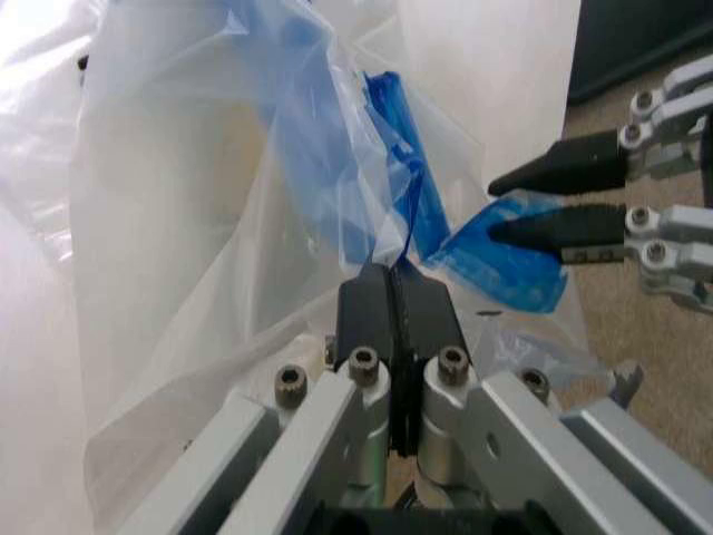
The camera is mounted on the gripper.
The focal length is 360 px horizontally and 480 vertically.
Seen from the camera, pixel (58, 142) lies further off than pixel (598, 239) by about 47 mm.
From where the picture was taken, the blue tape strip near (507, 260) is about 197 mm away.
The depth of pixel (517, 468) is 70 mm.
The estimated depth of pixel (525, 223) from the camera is 192 mm.
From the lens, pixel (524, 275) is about 197 mm away.
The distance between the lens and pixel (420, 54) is 388 mm.
